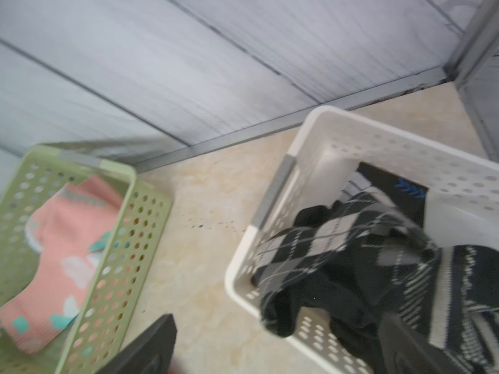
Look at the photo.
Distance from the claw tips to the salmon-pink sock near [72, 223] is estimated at 12.1 in.
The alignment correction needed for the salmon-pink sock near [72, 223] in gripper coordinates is 10.2 in left and 2.1 in down.
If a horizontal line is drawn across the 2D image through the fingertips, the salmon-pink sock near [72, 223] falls above it.
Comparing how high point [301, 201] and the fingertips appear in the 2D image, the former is higher.
